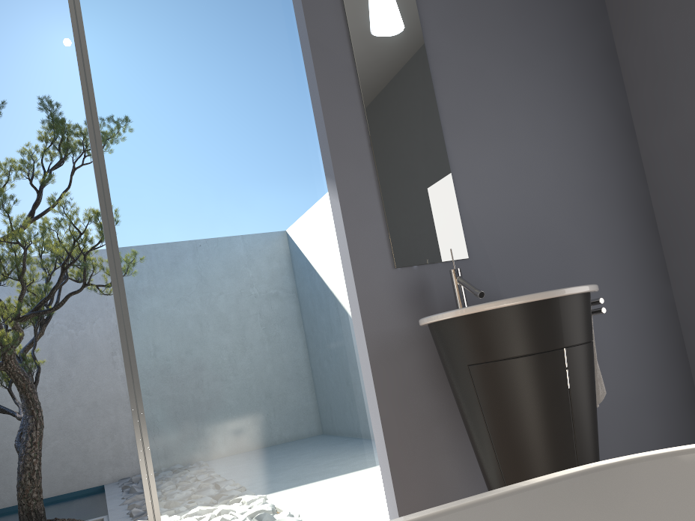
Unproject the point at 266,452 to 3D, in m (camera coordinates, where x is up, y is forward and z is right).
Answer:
(-0.74, 2.51, -0.31)

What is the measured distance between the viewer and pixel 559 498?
981 millimetres

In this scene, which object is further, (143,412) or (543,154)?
(543,154)

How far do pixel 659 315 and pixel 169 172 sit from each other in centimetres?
236

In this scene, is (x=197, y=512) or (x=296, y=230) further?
(x=296, y=230)

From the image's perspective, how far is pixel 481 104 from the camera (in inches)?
120

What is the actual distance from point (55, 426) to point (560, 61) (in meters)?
6.71

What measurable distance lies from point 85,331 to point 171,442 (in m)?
5.97

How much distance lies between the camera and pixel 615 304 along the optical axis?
3104mm

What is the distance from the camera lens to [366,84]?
2.85m

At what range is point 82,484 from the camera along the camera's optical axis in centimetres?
747

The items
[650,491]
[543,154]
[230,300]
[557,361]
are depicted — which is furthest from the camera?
[543,154]

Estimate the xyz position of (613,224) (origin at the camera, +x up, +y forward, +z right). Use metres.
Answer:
(0.17, 3.20, 1.29)

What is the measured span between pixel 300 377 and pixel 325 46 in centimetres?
138

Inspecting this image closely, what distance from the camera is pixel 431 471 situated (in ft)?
8.53

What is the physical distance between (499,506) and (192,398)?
1.71 m

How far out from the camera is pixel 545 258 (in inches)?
119

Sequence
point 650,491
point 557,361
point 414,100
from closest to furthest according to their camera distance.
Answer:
1. point 650,491
2. point 557,361
3. point 414,100

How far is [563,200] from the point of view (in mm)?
3117

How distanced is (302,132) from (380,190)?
0.42 m

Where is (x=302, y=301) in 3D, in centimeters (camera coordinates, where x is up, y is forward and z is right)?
(-17, 268, -18)

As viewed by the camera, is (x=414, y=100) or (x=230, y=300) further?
(x=414, y=100)

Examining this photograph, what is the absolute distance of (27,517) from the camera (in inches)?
183
